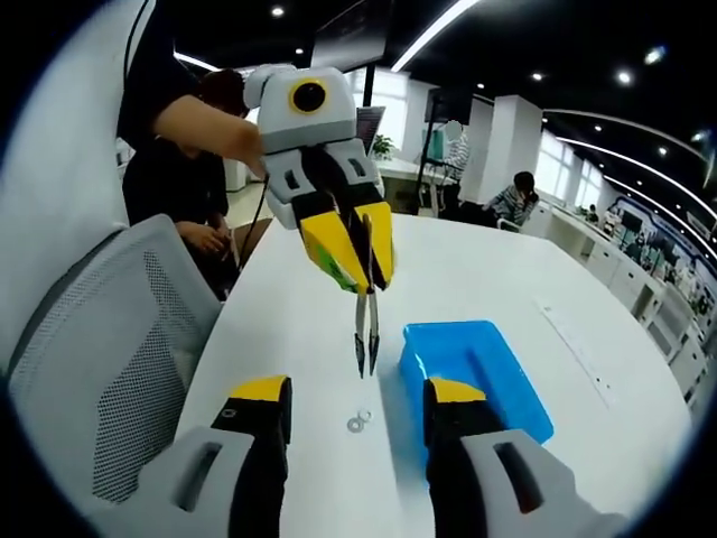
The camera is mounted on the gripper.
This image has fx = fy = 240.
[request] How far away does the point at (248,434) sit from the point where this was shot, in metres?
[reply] 0.058 m.
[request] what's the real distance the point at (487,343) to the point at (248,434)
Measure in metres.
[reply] 0.275 m.
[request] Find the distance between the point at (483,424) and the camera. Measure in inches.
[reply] 2.5 in.
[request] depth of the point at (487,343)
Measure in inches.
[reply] 9.9 in.
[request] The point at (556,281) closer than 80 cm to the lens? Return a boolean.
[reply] True
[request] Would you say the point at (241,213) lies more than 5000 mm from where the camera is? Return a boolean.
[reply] False
